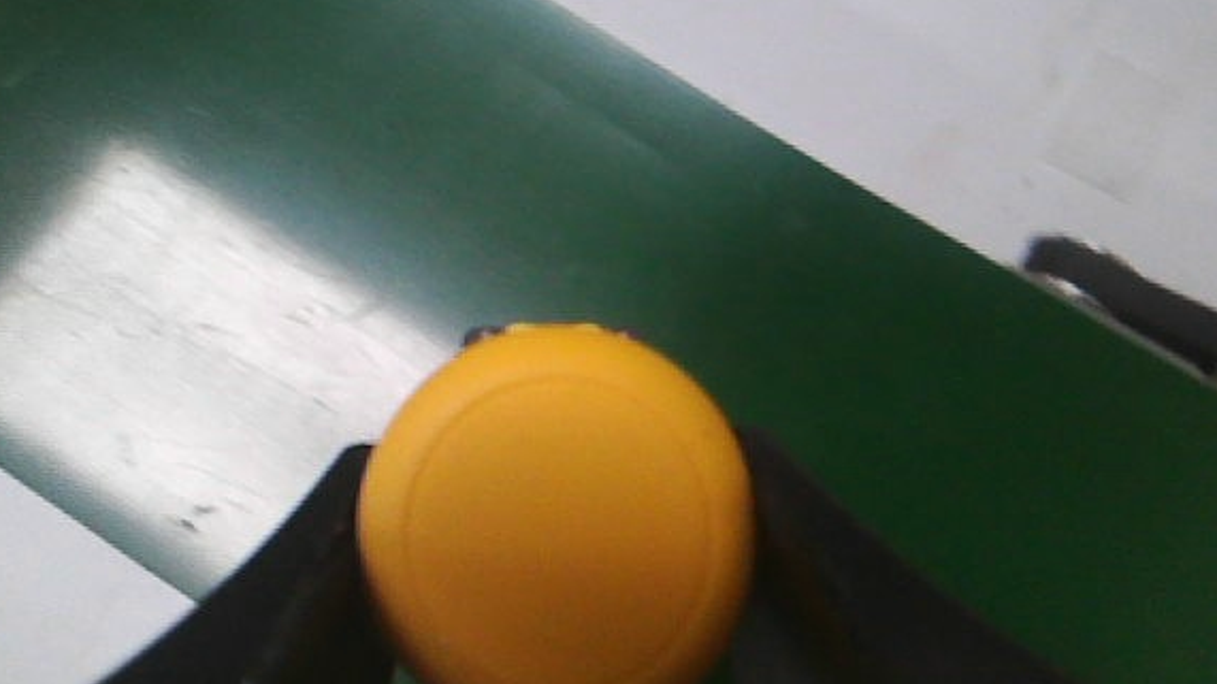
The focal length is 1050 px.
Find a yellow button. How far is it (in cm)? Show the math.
Location: (555, 508)
Opposite edges: (418, 391), (703, 676)
Span in the image = √((703 − 418)² + (676 − 391)²) = 403 px
Actual span ≈ 3.6 cm
Distance = focal length × actual span ÷ span in the image = 1050 × 3.6 ÷ 403 = 9.4 cm
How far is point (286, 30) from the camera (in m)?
0.240
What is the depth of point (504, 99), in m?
0.237
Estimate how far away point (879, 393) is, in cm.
22.2
